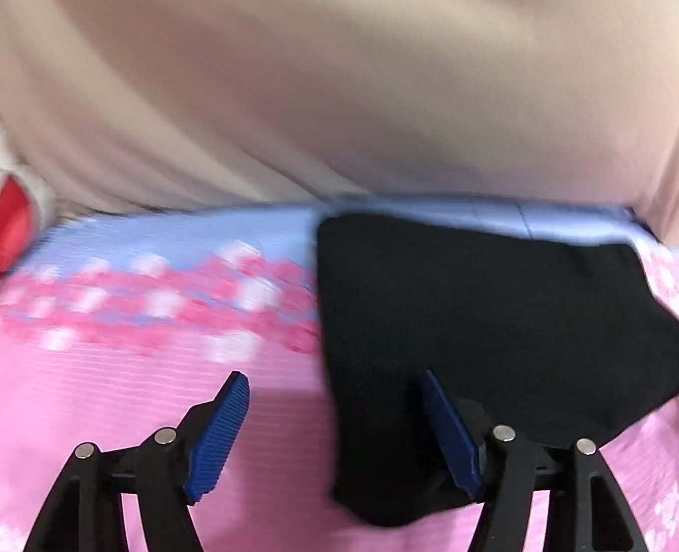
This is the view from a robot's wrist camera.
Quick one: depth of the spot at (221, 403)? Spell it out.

ninety millimetres

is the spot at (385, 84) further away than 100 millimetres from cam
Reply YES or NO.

YES

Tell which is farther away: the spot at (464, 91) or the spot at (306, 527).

the spot at (464, 91)

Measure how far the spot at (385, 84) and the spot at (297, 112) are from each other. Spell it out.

seventy-eight millimetres

